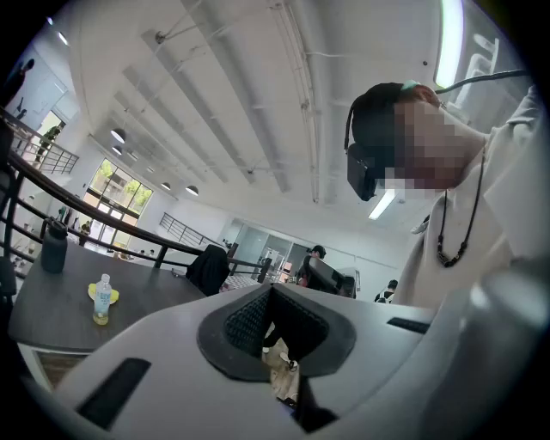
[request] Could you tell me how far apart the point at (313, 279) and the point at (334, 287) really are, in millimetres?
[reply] About 49 millimetres.
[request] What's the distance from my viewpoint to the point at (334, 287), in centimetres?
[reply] About 23.5 centimetres.
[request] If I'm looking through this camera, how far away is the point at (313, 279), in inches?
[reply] About 9.6 inches.
